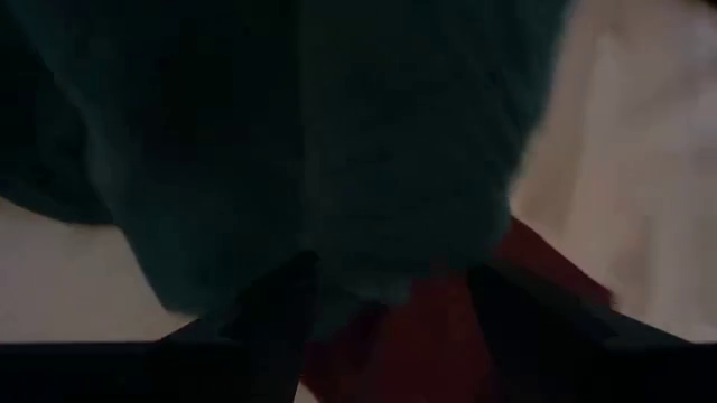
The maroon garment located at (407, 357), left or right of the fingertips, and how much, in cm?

1.9 centimetres to the right

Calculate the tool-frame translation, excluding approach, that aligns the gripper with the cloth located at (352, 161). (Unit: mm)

13 millimetres to the left / 28 millimetres up

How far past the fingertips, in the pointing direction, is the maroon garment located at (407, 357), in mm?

84 millimetres

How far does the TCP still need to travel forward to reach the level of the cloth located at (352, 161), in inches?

0.8 inches

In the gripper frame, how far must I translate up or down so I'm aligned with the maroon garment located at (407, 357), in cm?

11.3 centimetres down

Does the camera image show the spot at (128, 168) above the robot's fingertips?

yes

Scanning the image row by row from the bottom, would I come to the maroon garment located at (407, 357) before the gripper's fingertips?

yes

